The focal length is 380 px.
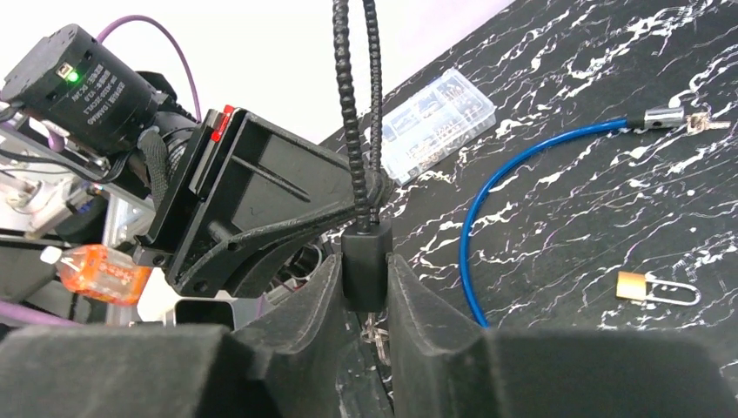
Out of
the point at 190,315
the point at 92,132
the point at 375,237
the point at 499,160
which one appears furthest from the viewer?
the point at 499,160

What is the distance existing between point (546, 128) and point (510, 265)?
0.229 meters

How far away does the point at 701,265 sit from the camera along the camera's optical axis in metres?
0.405

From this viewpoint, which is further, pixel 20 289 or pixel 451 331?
pixel 20 289

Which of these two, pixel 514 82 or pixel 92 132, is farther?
pixel 514 82

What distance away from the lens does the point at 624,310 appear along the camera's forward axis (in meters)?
0.418

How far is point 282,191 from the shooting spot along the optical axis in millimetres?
187

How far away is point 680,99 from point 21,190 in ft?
5.400

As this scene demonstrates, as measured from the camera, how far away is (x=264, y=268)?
0.213m

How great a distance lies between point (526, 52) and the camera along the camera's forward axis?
0.670m

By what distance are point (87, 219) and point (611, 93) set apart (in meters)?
1.458

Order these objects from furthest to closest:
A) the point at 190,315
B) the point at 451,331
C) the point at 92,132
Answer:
the point at 190,315, the point at 92,132, the point at 451,331

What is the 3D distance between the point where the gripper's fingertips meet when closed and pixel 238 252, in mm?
76

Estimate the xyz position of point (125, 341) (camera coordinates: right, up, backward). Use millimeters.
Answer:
(-22, -11, -33)

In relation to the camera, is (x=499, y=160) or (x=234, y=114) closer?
(x=234, y=114)

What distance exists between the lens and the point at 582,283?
45.1 cm

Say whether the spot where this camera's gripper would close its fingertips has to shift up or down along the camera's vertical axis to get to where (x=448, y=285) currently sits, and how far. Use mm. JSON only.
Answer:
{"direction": "down", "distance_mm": 82}

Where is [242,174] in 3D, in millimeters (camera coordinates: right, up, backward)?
(-66, 20, -195)

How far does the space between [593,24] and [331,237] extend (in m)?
0.576

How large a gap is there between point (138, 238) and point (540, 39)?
715 millimetres

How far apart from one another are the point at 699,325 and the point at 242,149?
0.468m

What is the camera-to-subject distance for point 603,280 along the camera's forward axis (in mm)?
441

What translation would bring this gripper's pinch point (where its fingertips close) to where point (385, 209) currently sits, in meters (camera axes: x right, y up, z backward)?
(0.030, 0.025, -0.498)

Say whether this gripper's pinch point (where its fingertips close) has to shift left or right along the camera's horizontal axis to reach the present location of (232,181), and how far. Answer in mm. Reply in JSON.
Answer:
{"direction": "left", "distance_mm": 68}

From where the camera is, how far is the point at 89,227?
4.040 feet

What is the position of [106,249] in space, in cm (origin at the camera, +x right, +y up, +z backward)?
(-56.1, -7.8, -79.6)

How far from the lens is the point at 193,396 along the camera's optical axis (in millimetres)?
30
